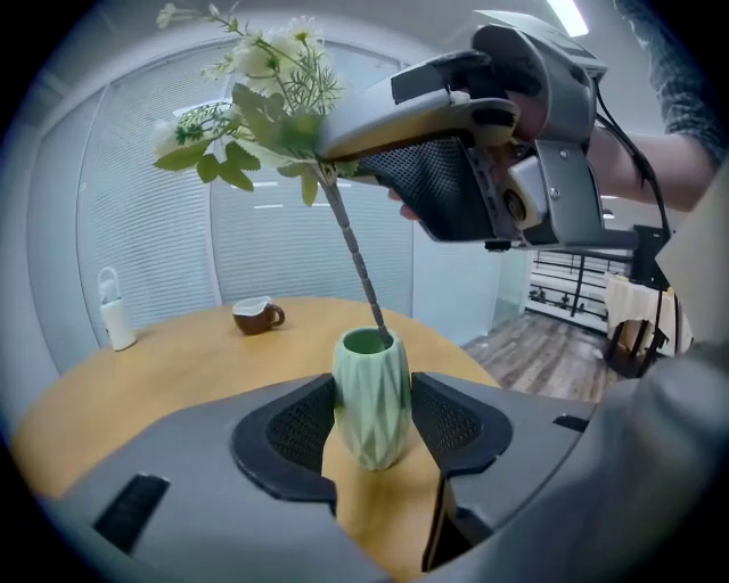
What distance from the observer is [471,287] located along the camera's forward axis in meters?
1.363

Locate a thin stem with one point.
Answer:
(355, 263)

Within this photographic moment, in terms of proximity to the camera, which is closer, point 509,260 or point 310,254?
point 310,254

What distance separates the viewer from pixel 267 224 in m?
0.701

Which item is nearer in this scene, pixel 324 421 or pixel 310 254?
pixel 324 421

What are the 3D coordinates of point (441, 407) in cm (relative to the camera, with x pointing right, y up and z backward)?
(3.0, -5.0, -6.1)

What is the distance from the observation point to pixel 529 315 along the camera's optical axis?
1884 mm

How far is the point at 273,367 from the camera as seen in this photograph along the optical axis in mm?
245

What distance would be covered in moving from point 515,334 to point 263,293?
228.6cm

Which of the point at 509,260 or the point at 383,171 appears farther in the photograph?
the point at 509,260

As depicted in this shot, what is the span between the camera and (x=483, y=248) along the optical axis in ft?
4.403

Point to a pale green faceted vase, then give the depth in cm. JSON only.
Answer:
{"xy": [370, 392], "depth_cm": 7.4}

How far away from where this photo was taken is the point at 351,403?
0.252 ft

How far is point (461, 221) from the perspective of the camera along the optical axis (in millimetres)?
116

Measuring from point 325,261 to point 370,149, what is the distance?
0.785 meters

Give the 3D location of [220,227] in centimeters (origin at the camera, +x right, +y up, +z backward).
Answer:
(-67.7, 27.9, -61.2)

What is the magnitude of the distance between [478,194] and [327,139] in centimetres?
11.3

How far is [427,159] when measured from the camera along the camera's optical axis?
10.5cm

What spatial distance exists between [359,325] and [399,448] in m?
0.318
